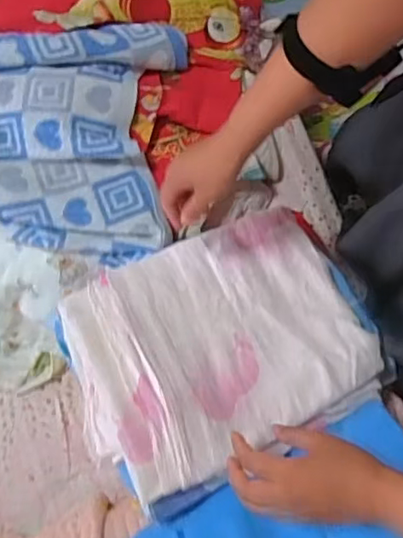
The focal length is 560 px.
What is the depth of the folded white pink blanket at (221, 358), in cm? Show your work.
Edge pixels: (85, 431), (349, 288)
Physical span ≈ 36.6 cm
Span in the image = sqrt((349 - 85)^2 + (431 - 288)^2) = 300 px
Depth = focal length * physical span / span in the image = 560 * 36.6 / 300 = 68.3 cm
